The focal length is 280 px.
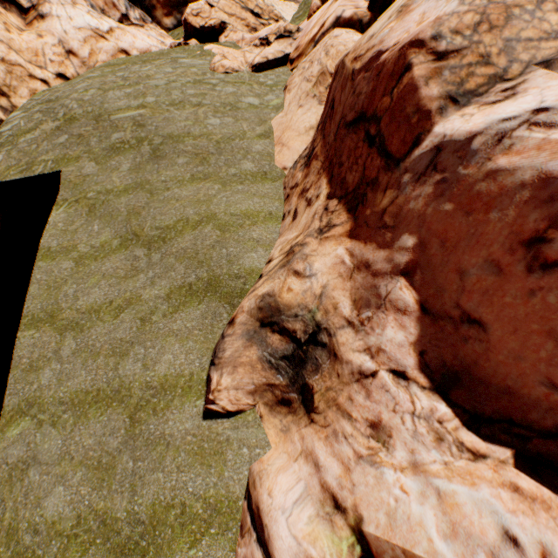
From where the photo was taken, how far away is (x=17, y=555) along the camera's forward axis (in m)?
7.12

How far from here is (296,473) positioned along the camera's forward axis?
6.05m

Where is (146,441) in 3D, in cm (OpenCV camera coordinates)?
(-354, 436, 748)

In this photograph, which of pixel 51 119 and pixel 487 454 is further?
pixel 51 119

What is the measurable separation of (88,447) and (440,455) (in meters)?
8.91

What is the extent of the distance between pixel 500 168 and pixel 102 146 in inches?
691

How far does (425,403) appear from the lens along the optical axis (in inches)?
184

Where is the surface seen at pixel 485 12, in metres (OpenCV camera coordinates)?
(3.52, -4.54, 4.76)

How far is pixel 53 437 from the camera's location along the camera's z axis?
27.2 feet

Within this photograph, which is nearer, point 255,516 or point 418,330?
point 418,330

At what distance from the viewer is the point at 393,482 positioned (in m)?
4.61

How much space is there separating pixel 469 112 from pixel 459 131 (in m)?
0.40

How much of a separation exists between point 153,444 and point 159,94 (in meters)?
18.2

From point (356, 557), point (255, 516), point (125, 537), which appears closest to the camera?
point (356, 557)

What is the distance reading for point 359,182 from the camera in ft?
22.5

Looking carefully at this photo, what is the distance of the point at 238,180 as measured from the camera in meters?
12.8

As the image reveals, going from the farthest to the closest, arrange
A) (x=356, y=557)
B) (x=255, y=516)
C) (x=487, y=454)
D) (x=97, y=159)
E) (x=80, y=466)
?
(x=97, y=159) → (x=80, y=466) → (x=255, y=516) → (x=356, y=557) → (x=487, y=454)

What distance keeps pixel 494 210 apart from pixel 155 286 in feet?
32.5

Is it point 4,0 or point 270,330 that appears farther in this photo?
point 4,0

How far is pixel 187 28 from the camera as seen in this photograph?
79.0 ft

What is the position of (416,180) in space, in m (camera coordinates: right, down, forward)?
(2.61, -1.88, 5.29)

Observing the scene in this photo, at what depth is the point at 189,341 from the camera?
8.88m

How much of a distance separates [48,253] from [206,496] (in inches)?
454
